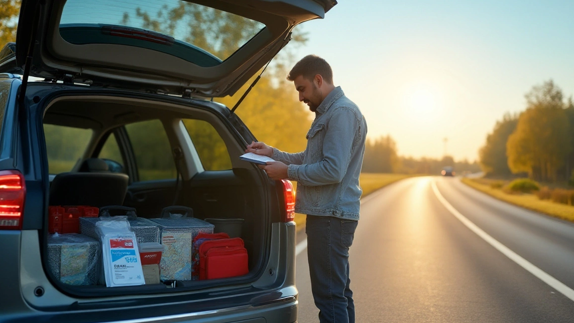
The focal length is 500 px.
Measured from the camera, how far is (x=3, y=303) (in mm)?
2117

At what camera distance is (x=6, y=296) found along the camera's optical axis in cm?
213

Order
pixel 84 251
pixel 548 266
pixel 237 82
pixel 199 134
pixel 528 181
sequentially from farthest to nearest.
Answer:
pixel 528 181, pixel 199 134, pixel 548 266, pixel 237 82, pixel 84 251

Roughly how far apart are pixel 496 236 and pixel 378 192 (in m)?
20.1

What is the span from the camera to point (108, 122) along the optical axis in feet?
20.3

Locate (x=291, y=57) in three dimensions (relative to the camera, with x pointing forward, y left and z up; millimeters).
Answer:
(17093, -170, 3553)

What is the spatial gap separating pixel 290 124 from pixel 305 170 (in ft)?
49.9

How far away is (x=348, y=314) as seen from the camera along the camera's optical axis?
132 inches

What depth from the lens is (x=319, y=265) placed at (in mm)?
3049

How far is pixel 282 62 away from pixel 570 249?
34.2ft

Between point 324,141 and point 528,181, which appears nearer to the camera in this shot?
point 324,141

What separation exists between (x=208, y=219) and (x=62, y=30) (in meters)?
1.63

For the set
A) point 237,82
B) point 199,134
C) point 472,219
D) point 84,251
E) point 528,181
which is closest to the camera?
point 84,251

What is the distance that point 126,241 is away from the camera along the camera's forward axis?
9.29ft

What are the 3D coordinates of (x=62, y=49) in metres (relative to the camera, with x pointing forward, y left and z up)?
(3.01, 1.35, 0.68)

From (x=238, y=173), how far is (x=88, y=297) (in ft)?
5.26

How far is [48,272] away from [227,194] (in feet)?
6.47

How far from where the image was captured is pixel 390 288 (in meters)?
5.66

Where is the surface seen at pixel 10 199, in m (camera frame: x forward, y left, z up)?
(2.20, 1.22, -0.17)

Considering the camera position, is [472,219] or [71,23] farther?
[472,219]

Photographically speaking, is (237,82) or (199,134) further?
(199,134)

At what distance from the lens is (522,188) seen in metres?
36.5

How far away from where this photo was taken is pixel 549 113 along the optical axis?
182 ft
